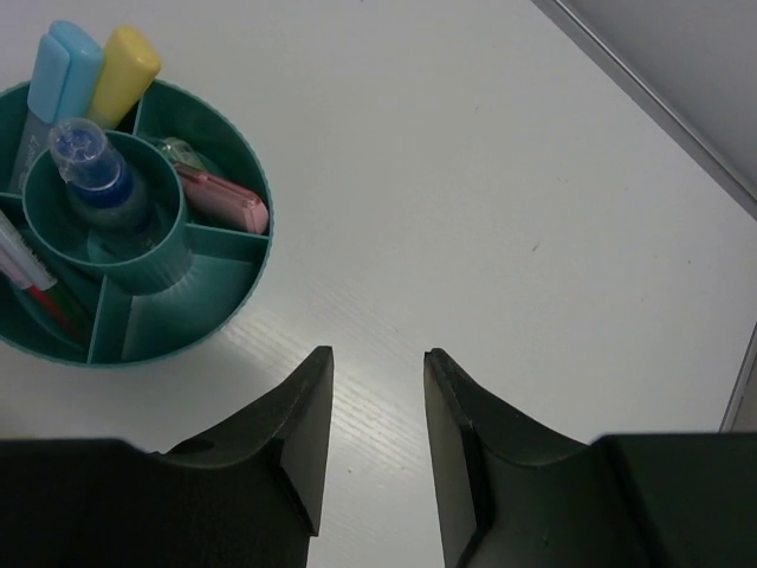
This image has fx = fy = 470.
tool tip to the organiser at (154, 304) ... 19.4 centimeters
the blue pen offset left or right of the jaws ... left: 13.2 centimeters
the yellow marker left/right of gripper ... left
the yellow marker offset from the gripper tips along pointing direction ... 13.2 centimeters
